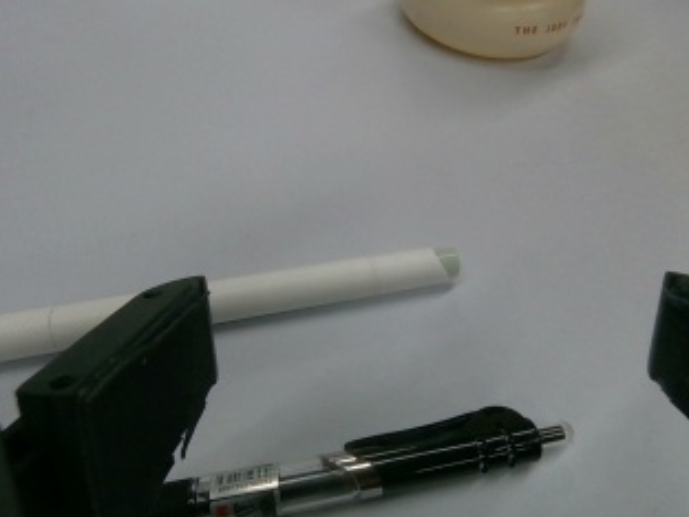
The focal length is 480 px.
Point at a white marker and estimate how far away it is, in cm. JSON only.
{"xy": [16, 336], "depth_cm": 12.7}
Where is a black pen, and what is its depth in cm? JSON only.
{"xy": [486, 438], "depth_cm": 12.6}
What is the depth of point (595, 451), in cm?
13.4
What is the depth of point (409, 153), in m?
0.203
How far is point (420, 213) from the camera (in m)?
0.183
